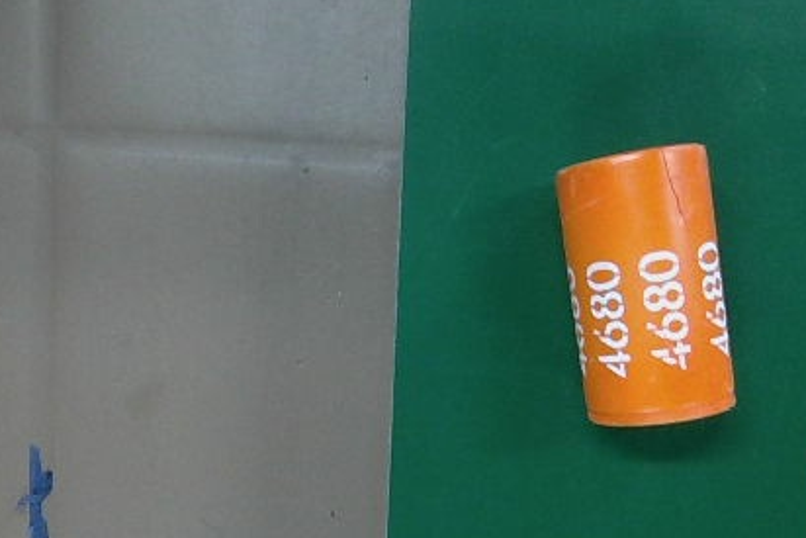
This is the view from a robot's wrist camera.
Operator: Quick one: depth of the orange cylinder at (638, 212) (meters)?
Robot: It's roughly 0.270 m from the lens.
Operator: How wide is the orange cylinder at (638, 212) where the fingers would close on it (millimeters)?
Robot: Maybe 46 mm.
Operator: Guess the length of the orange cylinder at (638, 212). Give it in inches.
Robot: My estimate is 3.3 in.
